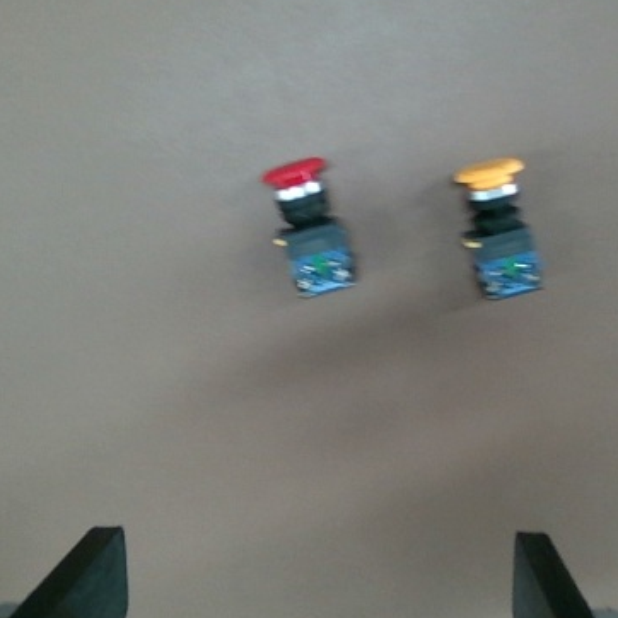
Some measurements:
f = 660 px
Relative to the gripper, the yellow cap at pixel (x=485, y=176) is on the right.
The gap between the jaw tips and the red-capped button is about 255 millimetres.
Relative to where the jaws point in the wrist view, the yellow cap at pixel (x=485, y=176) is 110 millimetres up.
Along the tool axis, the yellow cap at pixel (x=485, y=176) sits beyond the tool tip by 234 millimetres.
